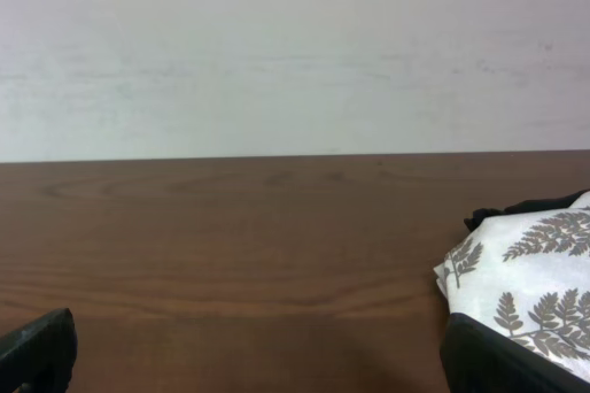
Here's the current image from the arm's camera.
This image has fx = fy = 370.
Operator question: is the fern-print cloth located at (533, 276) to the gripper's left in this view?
No.

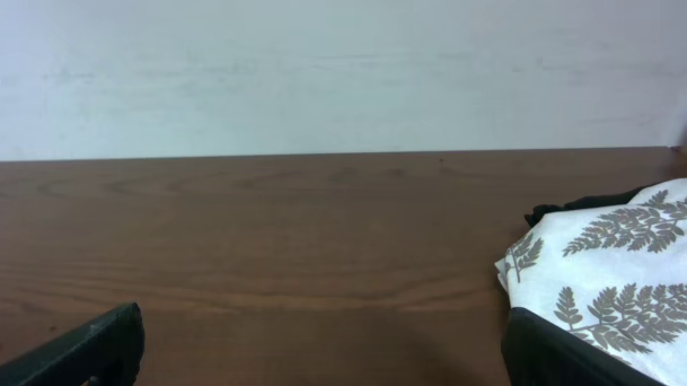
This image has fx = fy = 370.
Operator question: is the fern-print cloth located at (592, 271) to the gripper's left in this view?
No.

